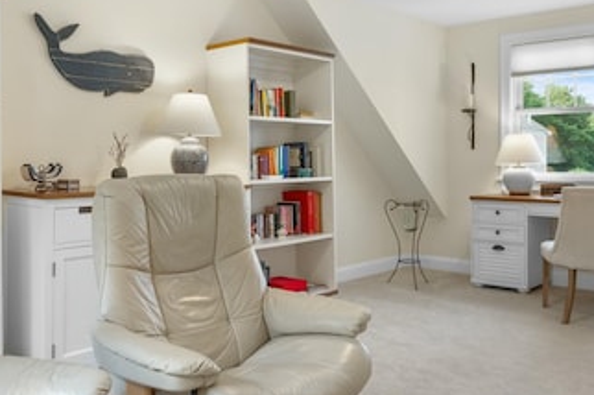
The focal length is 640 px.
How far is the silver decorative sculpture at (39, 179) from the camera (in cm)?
327.5
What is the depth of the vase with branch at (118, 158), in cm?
382.8
